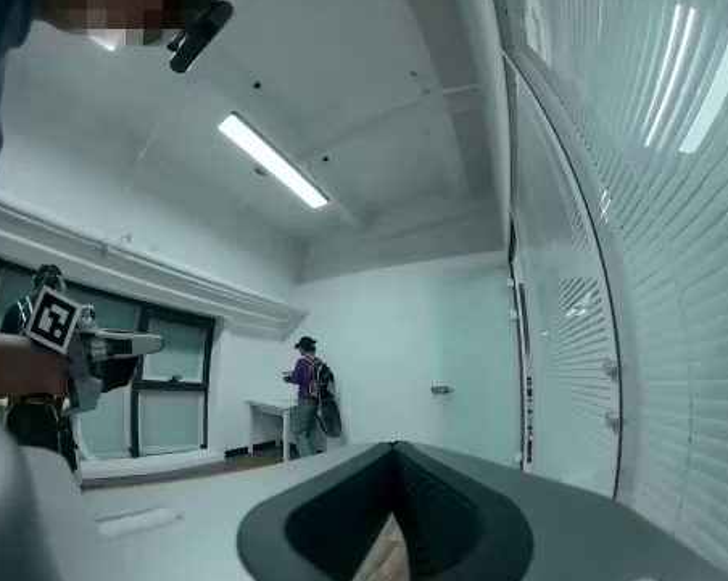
What's the distance from my viewpoint to the spot at <221, 358>? A rough figure will do. From where the picture was taken, the spot at <221, 358> is about 2.8 m away.
Can you tell how far the spot at <295, 451> is from the camera? A rough figure will do. The spot at <295, 451> is at a depth of 2.9 m.
Any idea how far the spot at <369, 383> is from the spot at <496, 319>? A rough figure will do. The distance separating the spot at <369, 383> and the spot at <496, 319> is roughly 1.6 m.
How much more remote from the camera is the spot at <377, 147> than the spot at <496, 319>? A rough figure will do. Behind the spot at <496, 319>, at a greater camera distance, sits the spot at <377, 147>, by 0.3 m.
Nearer to camera: the spot at <369, 383>, or the spot at <522, 173>? Of the spot at <369, 383> and the spot at <522, 173>, the lower depth value goes to the spot at <522, 173>.
Estimate the camera's range to the spot at <187, 369>. A rough figure will do. The distance between the lens and the spot at <187, 369> is 2.7 m.
